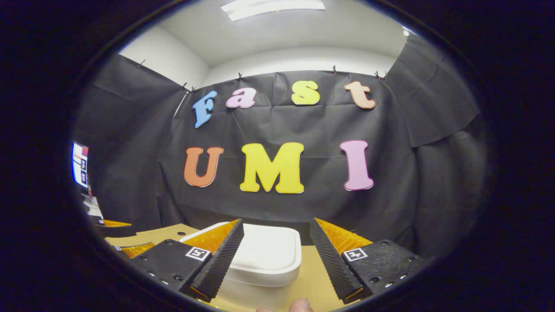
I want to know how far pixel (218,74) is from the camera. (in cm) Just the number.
146.8

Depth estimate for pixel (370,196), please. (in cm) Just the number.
58.3

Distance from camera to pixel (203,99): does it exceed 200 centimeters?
No.

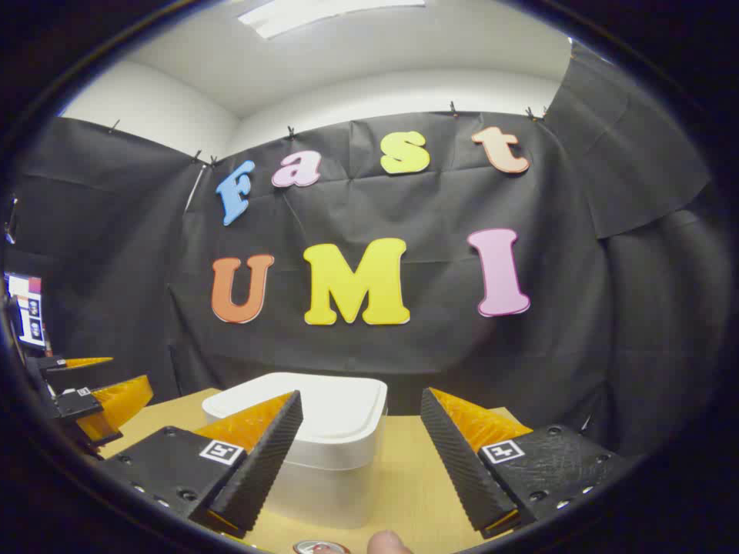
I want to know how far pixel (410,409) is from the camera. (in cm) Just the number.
65.8

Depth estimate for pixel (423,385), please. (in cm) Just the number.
66.1

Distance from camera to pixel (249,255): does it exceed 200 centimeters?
No.

